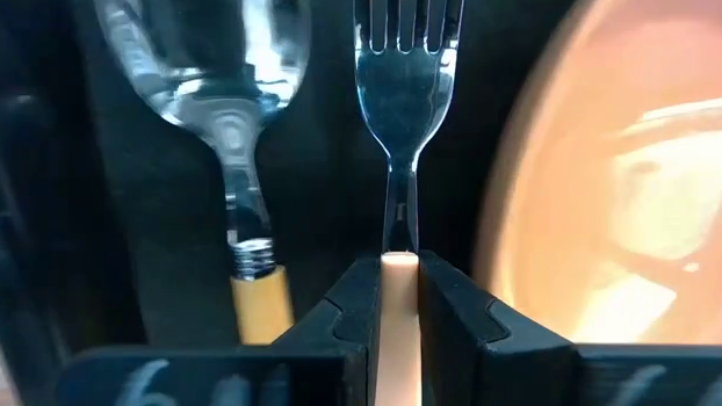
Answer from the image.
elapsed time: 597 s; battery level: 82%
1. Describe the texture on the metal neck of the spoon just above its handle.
It has a ridged, spiral-like texture.
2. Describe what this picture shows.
A gripper's black jaws are closed around the light-coloured handle of a metal fork, with a metal spoon to the left and a glossy orange-pink curved object to the right on a dark surface.
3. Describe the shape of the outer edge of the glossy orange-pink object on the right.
Smoothly curved
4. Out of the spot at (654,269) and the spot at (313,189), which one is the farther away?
That would be the spot at (654,269).
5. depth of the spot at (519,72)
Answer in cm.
Close to 12.8 cm.
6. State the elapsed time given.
597 s
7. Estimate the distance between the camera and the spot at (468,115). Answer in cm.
12.5 cm or so.
